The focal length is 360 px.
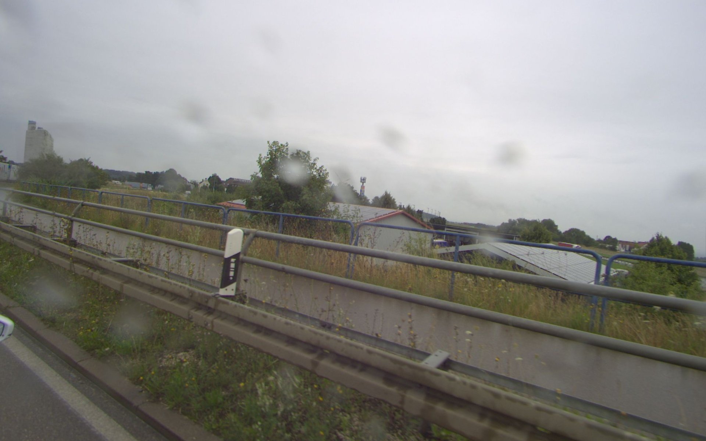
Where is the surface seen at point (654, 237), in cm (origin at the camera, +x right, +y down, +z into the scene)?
(3997, 90, 4831)

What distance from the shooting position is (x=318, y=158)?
17324mm

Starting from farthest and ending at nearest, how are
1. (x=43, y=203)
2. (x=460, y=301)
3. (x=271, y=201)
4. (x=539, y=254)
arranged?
1. (x=43, y=203)
2. (x=271, y=201)
3. (x=539, y=254)
4. (x=460, y=301)

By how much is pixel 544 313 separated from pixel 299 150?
13902 mm

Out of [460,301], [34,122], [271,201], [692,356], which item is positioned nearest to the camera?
[692,356]

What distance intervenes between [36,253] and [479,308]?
667 centimetres

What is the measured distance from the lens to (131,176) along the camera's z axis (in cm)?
4390

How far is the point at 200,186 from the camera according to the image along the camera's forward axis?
159 feet

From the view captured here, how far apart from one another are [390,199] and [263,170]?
2329 inches

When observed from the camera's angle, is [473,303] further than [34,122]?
No

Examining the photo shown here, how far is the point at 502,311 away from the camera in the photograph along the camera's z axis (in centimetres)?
586

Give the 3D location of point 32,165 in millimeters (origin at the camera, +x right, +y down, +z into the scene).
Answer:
(-34116, -6652, 38397)

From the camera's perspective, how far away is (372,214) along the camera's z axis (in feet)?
99.5

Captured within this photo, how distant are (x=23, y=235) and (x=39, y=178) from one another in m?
22.8

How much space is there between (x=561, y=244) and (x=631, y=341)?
1.44 metres

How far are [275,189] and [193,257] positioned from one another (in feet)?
35.9

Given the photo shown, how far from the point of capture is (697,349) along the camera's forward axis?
4.33 metres

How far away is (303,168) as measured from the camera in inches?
670

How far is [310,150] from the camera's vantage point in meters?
17.8

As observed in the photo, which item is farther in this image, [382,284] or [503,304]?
[382,284]

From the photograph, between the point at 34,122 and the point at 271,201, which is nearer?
the point at 271,201

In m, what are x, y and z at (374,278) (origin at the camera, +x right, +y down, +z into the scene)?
(0.38, 0.87, 6.85)

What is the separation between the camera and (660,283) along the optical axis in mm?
9804
